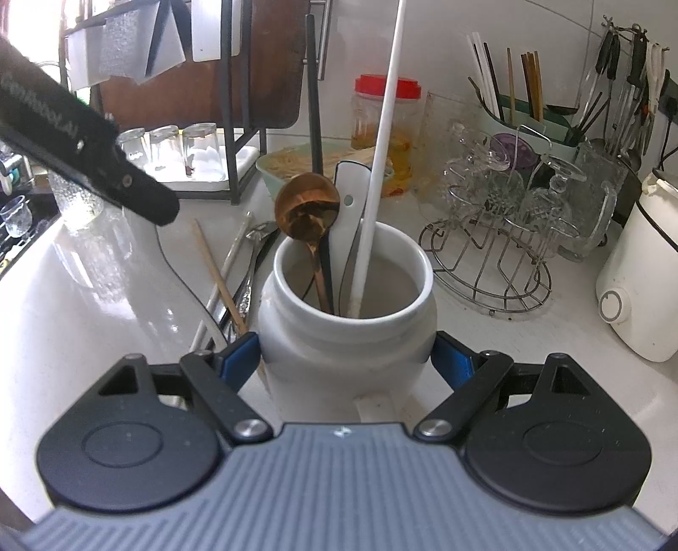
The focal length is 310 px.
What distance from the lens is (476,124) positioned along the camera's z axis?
37.1 centimetres

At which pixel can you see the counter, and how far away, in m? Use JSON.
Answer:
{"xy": [106, 296], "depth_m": 0.251}

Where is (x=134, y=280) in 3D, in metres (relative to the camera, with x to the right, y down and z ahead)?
(-0.218, 0.022, 0.273)

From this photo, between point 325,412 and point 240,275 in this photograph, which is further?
point 240,275

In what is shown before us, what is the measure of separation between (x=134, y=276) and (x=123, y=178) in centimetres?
23.8

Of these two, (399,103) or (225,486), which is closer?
(225,486)

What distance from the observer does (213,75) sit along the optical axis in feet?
1.217

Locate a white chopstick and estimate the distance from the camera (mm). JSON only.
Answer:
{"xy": [376, 169], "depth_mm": 130}

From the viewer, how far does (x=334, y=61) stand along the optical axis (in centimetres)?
41.0

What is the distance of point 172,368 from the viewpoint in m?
0.080

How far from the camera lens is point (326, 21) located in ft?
1.131

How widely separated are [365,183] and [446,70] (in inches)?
15.83

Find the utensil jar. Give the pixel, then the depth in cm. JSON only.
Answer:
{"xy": [345, 339], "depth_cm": 9.7}

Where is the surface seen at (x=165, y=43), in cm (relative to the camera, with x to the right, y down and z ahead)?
(-22.5, -27.5, 27.9)

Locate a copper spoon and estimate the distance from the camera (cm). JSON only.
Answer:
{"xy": [307, 208], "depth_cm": 12.0}

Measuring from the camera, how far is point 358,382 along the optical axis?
0.336ft

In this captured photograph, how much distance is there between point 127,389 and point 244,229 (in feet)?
0.955

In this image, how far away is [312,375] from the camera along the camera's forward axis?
0.339 feet

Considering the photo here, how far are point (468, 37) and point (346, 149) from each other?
0.841 ft

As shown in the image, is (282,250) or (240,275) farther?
(240,275)

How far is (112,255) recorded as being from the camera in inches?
11.72

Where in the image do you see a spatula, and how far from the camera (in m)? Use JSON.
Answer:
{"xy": [349, 203], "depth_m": 0.132}
